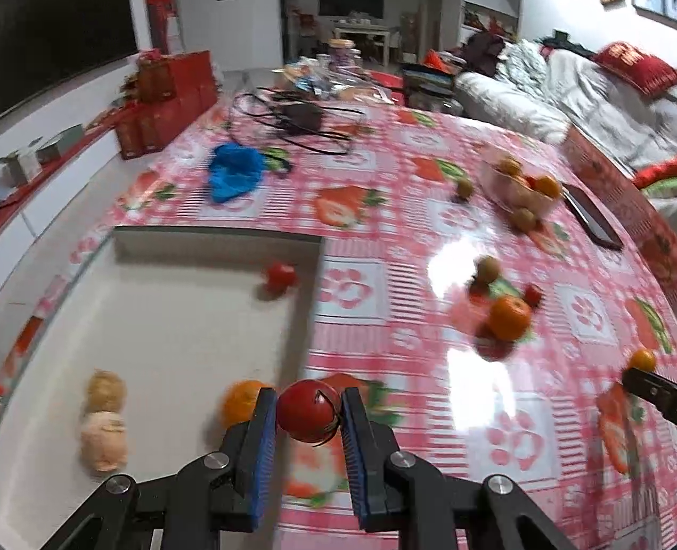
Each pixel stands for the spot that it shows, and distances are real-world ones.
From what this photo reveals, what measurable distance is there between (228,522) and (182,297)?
218 mm

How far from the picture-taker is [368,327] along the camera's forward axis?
236 mm

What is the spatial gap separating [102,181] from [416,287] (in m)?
2.02

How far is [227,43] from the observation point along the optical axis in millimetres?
3435

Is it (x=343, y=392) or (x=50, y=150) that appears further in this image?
(x=50, y=150)

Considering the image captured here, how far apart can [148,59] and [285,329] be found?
10.378 ft

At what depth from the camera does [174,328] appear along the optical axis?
0.22 m

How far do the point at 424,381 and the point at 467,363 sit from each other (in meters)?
0.04

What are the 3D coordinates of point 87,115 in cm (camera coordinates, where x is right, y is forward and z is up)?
(-171.3, 161.1, 122.5)

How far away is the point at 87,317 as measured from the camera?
221mm

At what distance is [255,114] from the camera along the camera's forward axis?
599 mm

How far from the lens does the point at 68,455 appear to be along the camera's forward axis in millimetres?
136

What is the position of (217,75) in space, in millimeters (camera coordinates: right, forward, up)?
(-1142, 2693, 2054)

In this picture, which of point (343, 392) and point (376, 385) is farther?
point (376, 385)

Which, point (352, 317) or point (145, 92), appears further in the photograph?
point (145, 92)

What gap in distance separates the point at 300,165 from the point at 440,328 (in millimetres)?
288

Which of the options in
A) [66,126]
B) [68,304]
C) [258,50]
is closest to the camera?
[68,304]

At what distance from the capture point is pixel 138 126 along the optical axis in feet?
5.58

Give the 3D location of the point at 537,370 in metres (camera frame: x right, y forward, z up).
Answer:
(0.158, 0.214, -0.069)

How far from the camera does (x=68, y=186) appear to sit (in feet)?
4.28

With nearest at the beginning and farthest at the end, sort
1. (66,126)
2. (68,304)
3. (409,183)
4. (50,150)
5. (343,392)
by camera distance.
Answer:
(343,392)
(68,304)
(409,183)
(50,150)
(66,126)

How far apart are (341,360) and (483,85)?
96.54 inches

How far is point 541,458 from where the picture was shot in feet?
0.54
